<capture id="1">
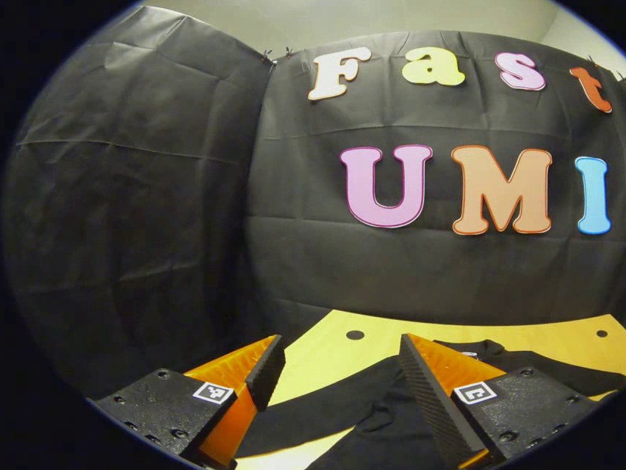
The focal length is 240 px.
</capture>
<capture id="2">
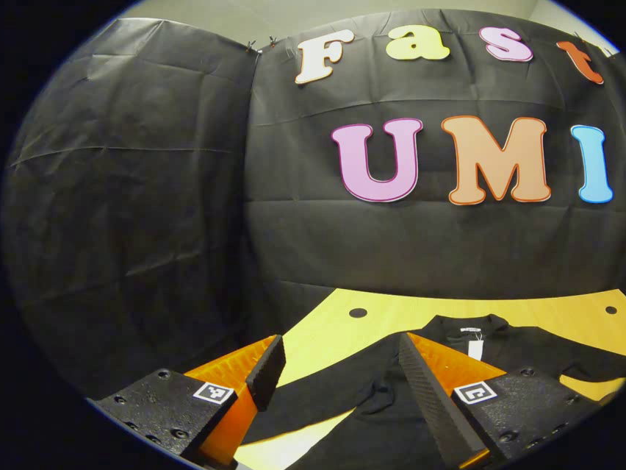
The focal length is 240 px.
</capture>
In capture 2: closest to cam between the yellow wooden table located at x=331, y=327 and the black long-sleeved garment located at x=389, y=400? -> The black long-sleeved garment.
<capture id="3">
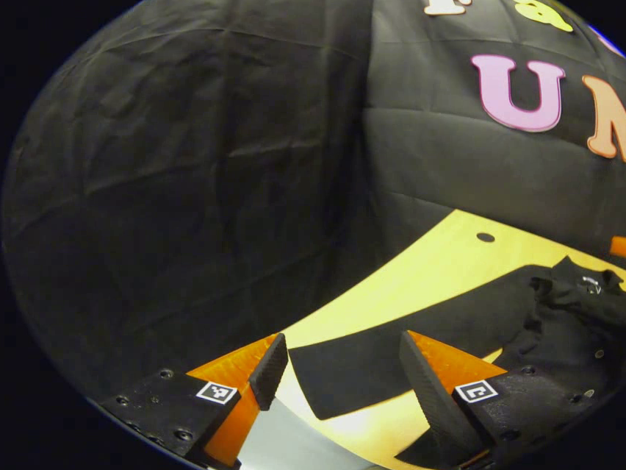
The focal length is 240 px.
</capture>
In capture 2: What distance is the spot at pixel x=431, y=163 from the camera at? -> 586 mm.
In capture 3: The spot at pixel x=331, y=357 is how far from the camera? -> 249 mm.
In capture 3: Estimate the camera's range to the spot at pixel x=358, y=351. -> 253 mm.
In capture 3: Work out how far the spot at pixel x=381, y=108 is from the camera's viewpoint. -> 708 mm.
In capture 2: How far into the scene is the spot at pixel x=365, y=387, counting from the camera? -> 326 mm.
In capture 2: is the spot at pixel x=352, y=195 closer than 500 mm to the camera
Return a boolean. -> False
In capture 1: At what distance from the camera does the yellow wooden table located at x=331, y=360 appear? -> 470 mm.
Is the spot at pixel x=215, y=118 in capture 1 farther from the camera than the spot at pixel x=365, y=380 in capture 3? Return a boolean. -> True
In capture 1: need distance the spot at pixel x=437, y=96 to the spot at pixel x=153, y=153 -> 924 mm.
